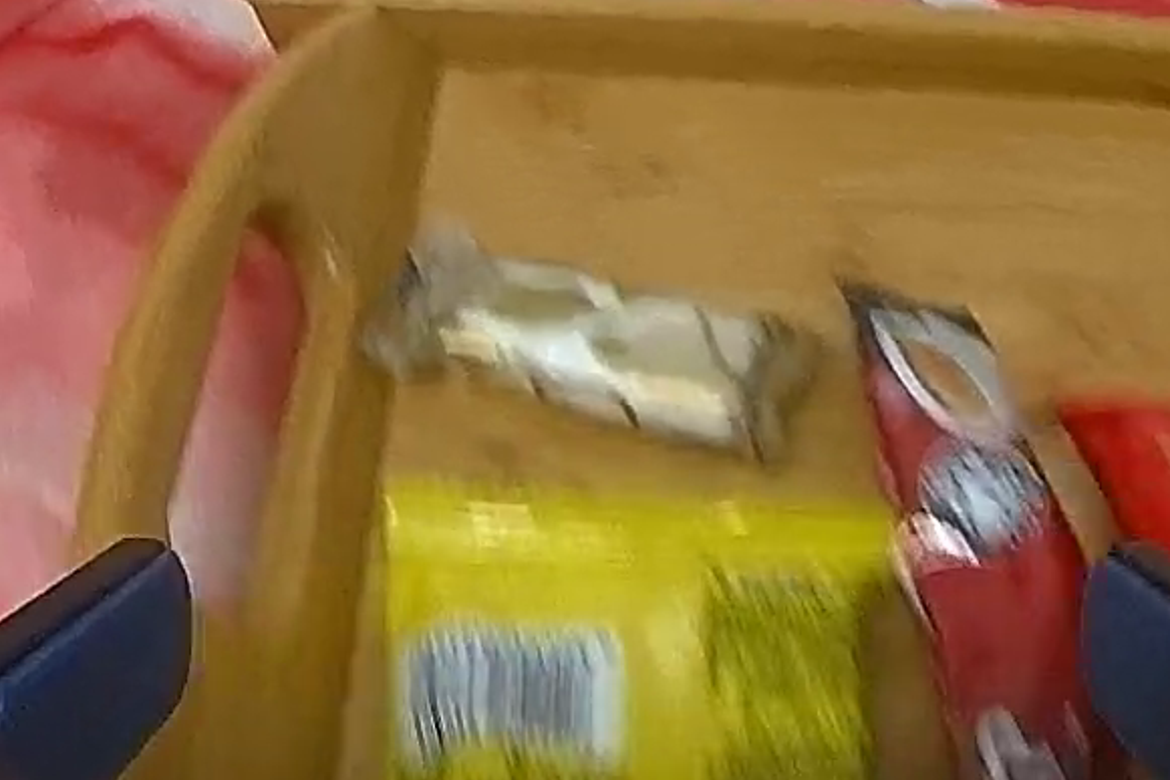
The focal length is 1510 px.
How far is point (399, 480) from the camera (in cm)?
23.7
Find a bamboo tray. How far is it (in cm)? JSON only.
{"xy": [981, 51], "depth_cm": 32.7}
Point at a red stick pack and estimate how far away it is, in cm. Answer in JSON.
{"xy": [965, 512], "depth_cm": 21.9}
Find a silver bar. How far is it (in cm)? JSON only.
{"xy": [599, 353], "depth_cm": 24.5}
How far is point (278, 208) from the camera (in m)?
0.256
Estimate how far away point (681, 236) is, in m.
0.290
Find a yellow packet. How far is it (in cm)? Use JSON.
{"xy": [635, 714], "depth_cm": 19.0}
